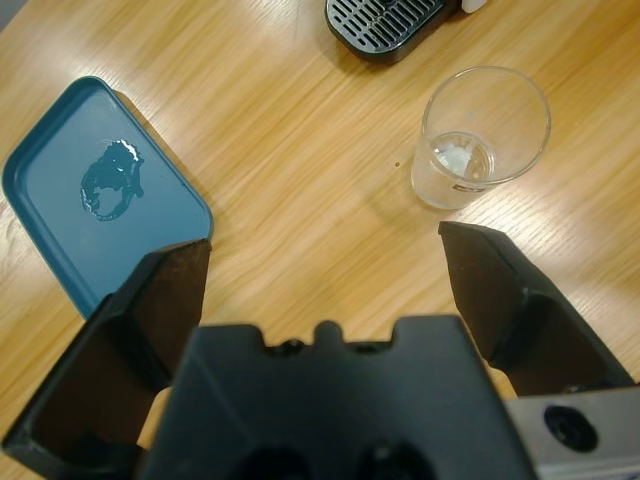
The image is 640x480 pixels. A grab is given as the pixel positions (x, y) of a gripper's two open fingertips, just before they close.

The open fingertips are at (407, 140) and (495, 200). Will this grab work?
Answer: Yes

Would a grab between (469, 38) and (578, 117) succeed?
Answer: No

